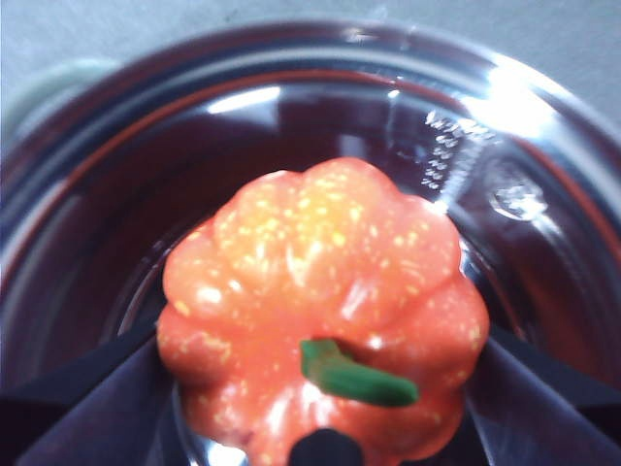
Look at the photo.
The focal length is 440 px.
Q1. What is the direct line distance between the pumpkin at (320, 291) and the spot at (13, 123), in meters?
A1. 0.147 m

Q2. What is the direct line distance between the spot at (282, 117) and the spot at (319, 47), in meters?
A2. 0.030 m

Q3. What is the direct line distance between the spot at (544, 207) and the spot at (566, 98), in meters?
A3. 0.037 m

Q4. What is the direct line distance between the spot at (580, 427) and the spot at (507, 250), in meters?
A4. 0.101 m

Q5. depth of the pumpkin at (320, 291)
I need it in meters.
A5. 0.087 m

